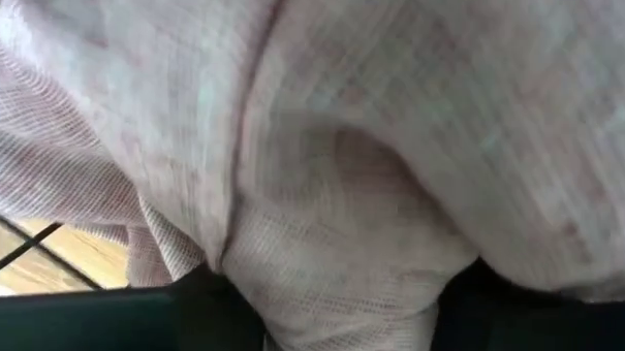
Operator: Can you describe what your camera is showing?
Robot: A close-up of pale pinkish, ribbed cloth fills most of the view, bunched between dark gripper parts along the bottom edge, with a bit of light surface and thin dark lines at the lower left.
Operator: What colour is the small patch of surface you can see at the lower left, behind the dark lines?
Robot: It is a light tan or pale wood colour.
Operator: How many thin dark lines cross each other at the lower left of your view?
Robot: Two lines
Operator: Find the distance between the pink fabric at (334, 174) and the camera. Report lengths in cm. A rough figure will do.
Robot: 6 centimetres
